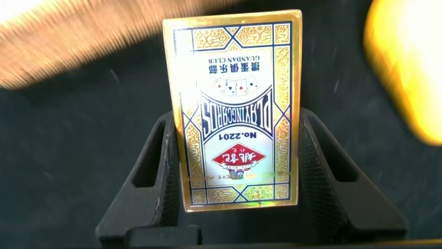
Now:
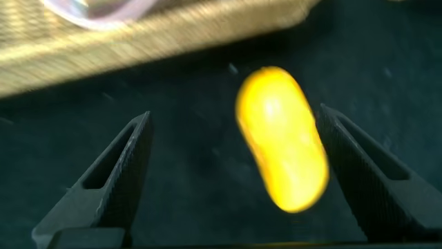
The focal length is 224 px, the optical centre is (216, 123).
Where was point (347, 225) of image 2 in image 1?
out of view
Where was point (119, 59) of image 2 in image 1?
out of view
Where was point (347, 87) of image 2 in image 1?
out of view
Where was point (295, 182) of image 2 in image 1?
out of view
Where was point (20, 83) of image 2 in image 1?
[135, 21]
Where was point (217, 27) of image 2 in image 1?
out of view
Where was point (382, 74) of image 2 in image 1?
out of view
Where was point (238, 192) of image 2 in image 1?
[370, 129]
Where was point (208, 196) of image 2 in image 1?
[336, 135]
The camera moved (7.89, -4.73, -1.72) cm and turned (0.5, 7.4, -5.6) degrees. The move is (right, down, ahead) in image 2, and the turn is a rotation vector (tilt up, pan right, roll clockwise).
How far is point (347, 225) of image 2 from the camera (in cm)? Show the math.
Match in image 1: out of view, so can't triangulate
Depth by eye ≈ 22.4 cm
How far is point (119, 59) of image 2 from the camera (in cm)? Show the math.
Match in image 1: out of view, so can't triangulate
Depth by eye ≈ 17.8 cm
